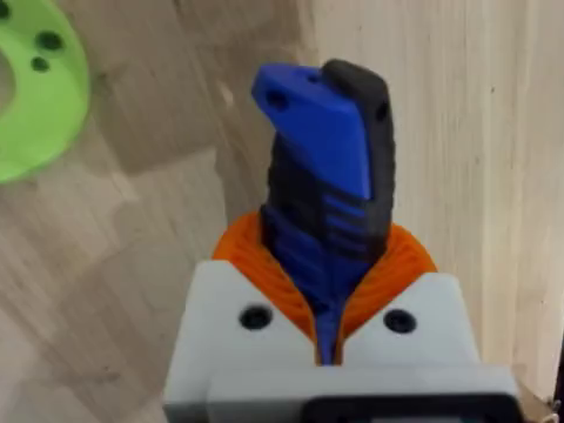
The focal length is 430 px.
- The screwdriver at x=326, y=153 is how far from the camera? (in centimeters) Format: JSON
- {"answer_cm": 14.3}
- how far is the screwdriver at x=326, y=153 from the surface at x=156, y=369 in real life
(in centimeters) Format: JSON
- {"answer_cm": 20.9}
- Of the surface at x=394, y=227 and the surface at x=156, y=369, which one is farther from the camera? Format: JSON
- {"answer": "surface at x=156, y=369"}
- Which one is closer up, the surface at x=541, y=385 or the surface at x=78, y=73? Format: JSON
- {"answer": "surface at x=78, y=73"}
